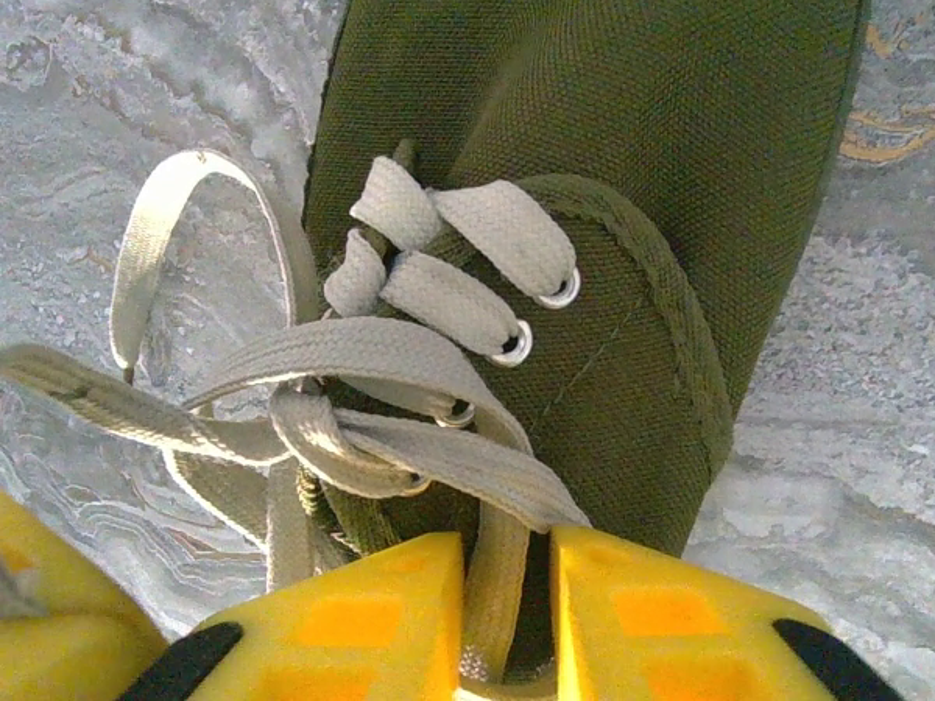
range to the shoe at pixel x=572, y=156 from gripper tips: 6.3cm
